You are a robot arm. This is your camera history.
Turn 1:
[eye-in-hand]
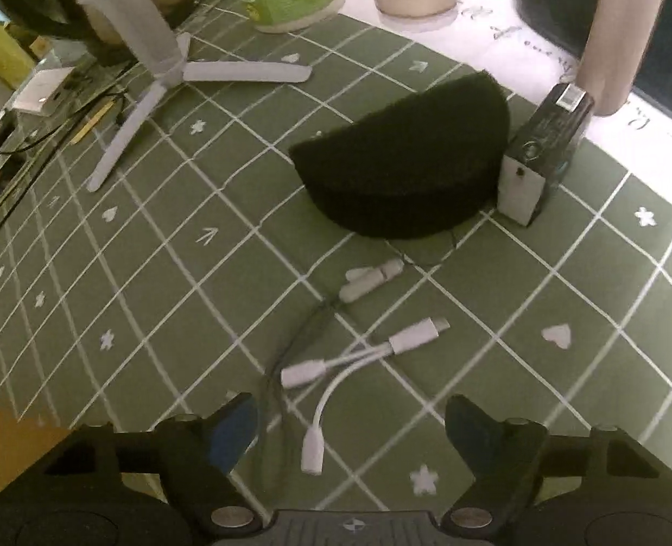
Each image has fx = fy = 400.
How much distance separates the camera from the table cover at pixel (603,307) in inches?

7.1 inches

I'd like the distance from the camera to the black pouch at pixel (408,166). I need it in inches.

7.5 inches

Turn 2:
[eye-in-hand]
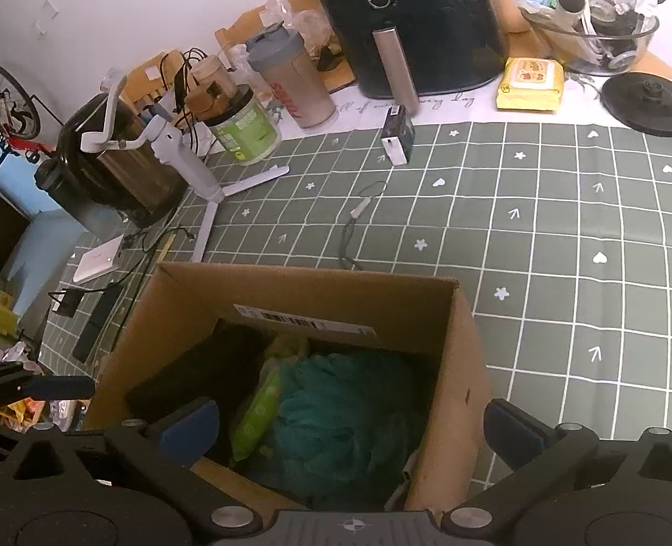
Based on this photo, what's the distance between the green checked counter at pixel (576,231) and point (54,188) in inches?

35.4 inches

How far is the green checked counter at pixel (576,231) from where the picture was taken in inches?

14.4 inches

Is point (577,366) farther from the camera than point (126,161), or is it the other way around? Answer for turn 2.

point (126,161)

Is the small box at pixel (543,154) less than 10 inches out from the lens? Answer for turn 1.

yes

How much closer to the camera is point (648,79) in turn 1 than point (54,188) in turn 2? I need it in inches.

19.1 inches

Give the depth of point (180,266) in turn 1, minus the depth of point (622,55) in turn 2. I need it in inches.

-6.2 inches

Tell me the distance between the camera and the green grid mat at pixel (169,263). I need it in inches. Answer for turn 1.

10.1 inches

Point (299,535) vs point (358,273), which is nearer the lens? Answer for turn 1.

point (299,535)

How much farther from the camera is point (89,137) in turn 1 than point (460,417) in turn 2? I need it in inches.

5.7 inches

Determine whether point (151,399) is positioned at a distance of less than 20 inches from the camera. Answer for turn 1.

yes

